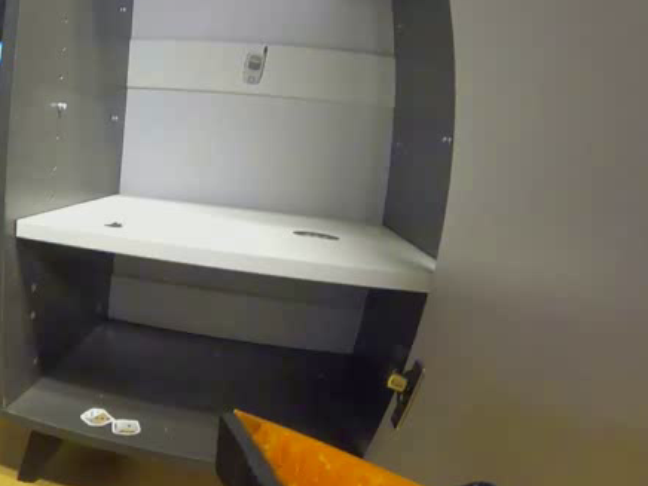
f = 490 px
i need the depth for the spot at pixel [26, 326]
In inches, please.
About 14 inches.

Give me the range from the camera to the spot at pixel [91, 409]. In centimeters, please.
About 38 centimeters.

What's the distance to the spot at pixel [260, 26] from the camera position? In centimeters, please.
About 59 centimeters.

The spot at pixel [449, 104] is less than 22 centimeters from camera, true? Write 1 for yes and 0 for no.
0

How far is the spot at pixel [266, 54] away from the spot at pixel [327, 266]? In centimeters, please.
About 38 centimeters.

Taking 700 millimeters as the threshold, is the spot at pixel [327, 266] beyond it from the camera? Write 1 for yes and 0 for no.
0

